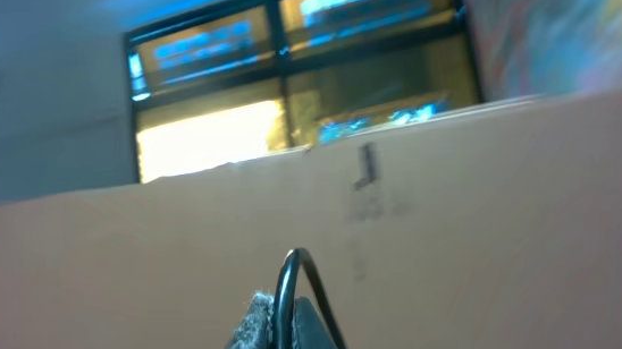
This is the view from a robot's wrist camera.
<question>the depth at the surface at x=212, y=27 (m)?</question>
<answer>2.401 metres.</answer>
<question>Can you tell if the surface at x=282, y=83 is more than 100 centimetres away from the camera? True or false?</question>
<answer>True.</answer>
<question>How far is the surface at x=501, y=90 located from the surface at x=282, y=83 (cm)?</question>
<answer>122.9 centimetres.</answer>
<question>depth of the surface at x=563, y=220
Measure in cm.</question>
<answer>53.6 centimetres.</answer>
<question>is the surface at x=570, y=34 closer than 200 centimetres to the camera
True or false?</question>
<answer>True.</answer>
